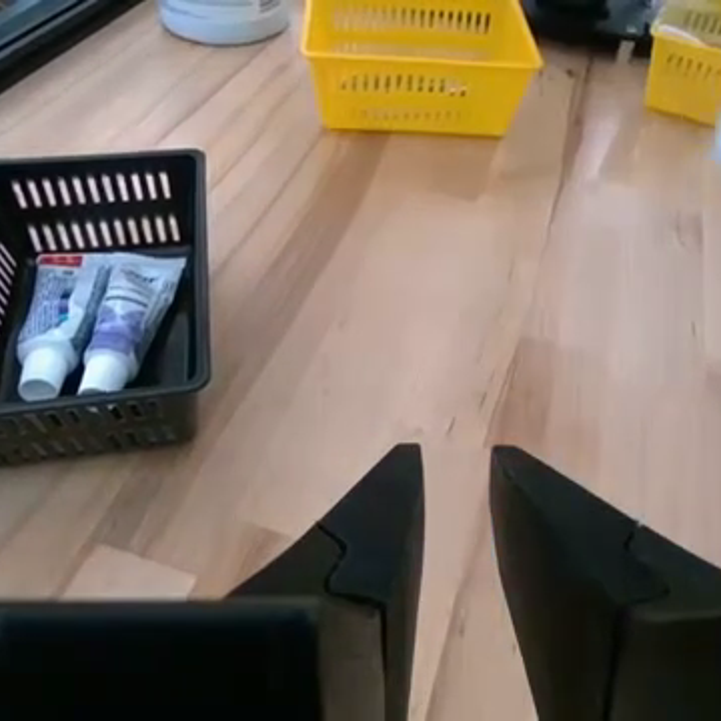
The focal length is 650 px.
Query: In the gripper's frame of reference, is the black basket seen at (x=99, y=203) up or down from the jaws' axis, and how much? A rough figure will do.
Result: Up: 0.02m.
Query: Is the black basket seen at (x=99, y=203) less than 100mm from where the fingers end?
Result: No.
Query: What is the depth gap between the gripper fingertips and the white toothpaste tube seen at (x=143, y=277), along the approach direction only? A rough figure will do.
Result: 0.22m.
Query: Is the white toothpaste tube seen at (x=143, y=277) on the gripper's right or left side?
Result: Left.
